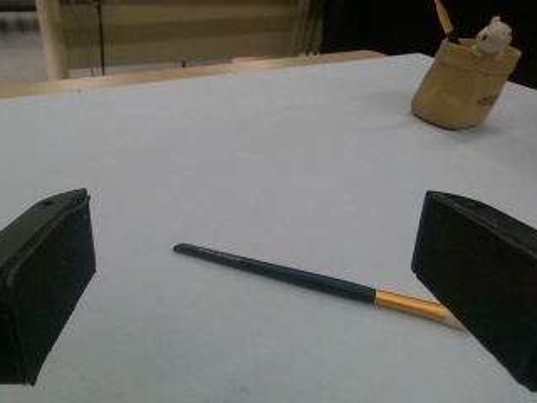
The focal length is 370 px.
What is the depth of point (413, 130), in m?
0.376
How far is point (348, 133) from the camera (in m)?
0.356
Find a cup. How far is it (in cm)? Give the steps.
Position in the image: (462, 83)
Endpoints: (431, 64), (497, 98)
Apparent span = √((497 − 431)² + (98 − 64)²) = 74 px
True span ≈ 7.3 cm
Depth = focal length × true span / apparent span = 370 × 7.3 / 74 = 36.5 cm
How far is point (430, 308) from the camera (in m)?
0.181
